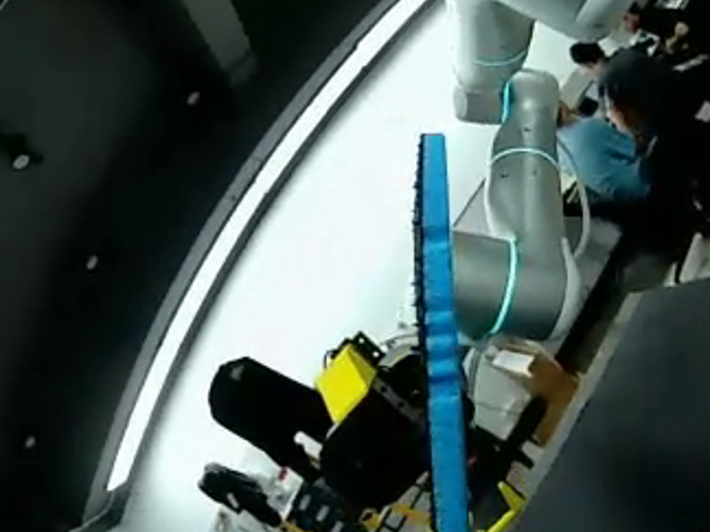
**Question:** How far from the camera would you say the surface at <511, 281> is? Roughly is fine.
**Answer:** 0.4 m.

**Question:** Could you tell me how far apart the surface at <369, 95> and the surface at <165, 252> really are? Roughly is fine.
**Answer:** 1.9 m.

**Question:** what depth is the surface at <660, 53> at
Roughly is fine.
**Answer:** 2.5 m.

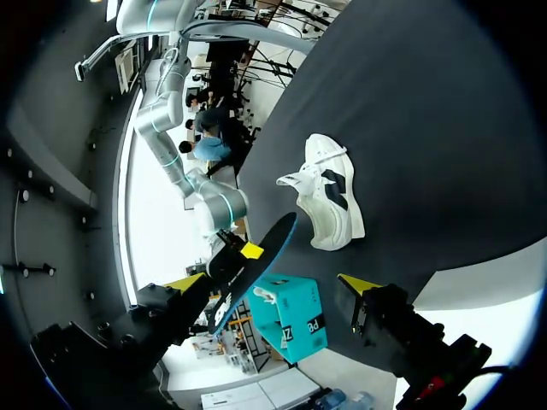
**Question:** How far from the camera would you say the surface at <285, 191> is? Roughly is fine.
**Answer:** 0.7 m.

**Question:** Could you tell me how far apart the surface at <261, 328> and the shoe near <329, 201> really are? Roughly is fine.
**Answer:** 0.8 m.

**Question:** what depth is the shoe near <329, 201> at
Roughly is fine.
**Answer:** 0.4 m.

